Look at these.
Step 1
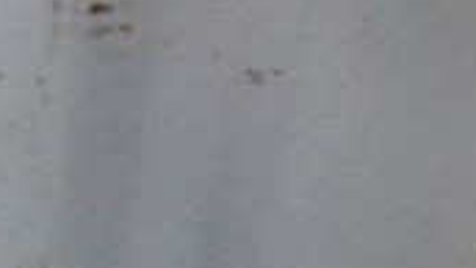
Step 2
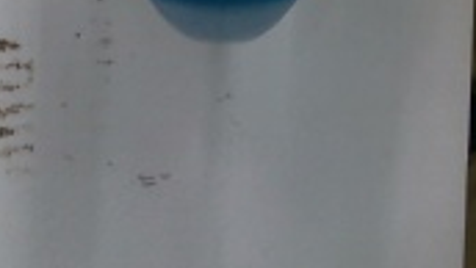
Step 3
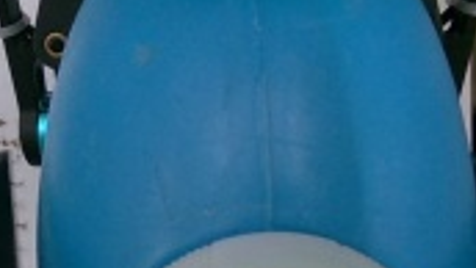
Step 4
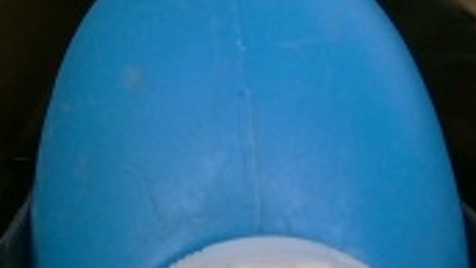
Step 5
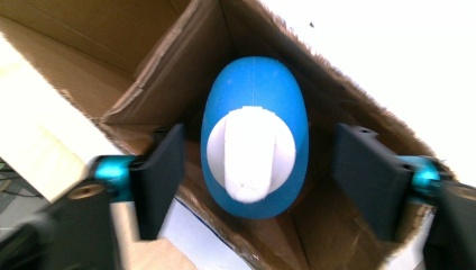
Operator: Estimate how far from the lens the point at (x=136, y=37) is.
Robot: 251 mm
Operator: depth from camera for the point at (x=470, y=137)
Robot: 263 mm
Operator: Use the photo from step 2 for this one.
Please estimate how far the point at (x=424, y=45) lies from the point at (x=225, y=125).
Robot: 107 mm
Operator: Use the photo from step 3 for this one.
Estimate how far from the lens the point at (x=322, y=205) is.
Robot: 71 mm
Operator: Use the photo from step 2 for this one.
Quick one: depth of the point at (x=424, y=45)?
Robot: 317 mm
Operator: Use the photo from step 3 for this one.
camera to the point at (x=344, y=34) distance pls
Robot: 75 mm
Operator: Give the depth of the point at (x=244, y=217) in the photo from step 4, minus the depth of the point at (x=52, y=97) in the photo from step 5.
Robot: -233 mm
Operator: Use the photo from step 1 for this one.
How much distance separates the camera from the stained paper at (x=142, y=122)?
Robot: 285 mm
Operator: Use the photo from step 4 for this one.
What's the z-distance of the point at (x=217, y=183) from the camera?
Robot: 75 mm
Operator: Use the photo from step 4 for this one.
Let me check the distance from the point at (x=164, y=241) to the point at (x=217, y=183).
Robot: 10 mm
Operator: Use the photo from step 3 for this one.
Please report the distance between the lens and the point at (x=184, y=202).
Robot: 70 mm
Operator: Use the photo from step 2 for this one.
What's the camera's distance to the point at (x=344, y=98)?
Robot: 316 mm
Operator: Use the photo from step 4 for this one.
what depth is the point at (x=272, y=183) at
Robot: 76 mm
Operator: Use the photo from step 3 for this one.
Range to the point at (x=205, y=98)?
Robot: 72 mm
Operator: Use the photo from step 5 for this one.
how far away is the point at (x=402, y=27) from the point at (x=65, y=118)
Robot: 414 mm
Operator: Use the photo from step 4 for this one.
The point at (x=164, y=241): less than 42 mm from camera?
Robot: no
